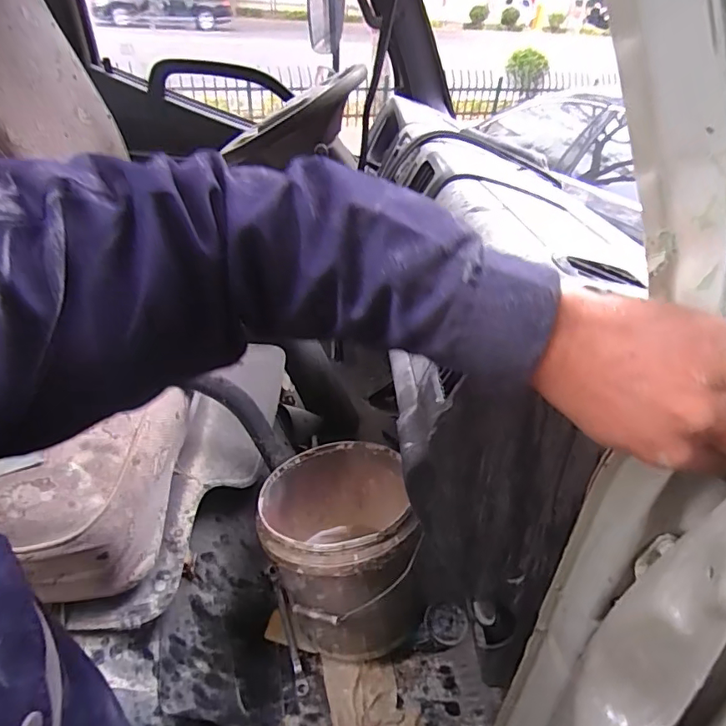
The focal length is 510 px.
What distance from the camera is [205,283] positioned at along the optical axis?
302mm

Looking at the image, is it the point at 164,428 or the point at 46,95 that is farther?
the point at 46,95

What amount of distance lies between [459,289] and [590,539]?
31.3 centimetres

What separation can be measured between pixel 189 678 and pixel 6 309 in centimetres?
64.9

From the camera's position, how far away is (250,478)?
0.917m

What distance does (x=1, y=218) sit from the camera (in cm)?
24.2

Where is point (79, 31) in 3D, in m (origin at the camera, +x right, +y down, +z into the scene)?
(-1.058, -1.238, 1.896)

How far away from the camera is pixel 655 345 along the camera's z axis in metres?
0.283

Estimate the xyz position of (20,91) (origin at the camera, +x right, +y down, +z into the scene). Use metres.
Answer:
(-0.868, -0.688, 1.287)

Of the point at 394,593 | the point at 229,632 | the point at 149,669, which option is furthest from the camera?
the point at 229,632

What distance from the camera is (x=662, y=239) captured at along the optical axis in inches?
12.15

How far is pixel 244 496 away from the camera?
2.981ft

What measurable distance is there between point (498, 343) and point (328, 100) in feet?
3.201

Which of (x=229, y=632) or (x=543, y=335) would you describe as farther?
(x=229, y=632)

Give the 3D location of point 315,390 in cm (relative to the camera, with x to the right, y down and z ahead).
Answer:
(-11.4, 6.5, 122.5)

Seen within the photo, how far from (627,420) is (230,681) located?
2.383 feet

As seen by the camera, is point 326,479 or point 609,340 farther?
point 326,479

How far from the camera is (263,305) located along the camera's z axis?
31.8 cm

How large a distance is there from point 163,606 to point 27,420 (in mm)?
477

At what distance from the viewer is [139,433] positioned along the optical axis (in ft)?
2.165

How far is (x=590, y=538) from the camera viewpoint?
47.4 centimetres

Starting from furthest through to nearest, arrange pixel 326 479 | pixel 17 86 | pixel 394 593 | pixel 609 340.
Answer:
pixel 17 86 > pixel 326 479 > pixel 394 593 > pixel 609 340

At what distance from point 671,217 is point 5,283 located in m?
0.356
